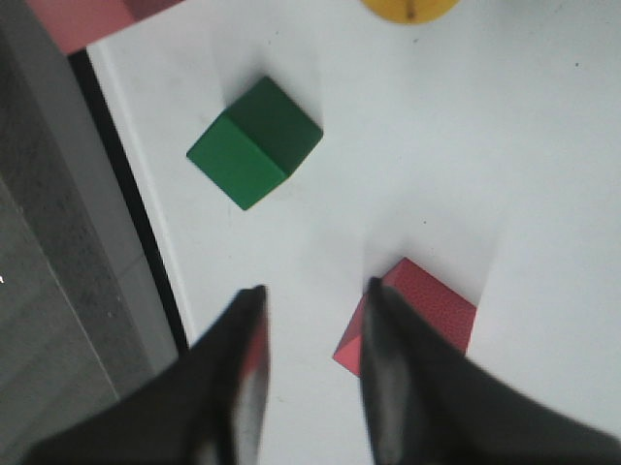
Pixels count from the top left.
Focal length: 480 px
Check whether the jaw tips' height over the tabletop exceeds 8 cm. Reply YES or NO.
YES

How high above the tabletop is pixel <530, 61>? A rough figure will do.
About 0 cm

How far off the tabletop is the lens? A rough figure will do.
About 23 cm

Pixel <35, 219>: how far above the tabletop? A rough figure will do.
About 9 cm

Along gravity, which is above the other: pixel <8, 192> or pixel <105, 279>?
Pixel <8, 192>

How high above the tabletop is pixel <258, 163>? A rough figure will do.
About 5 cm

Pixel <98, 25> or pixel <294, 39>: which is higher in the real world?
Pixel <98, 25>

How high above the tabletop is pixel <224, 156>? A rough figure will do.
About 5 cm

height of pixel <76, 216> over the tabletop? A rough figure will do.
About 6 cm

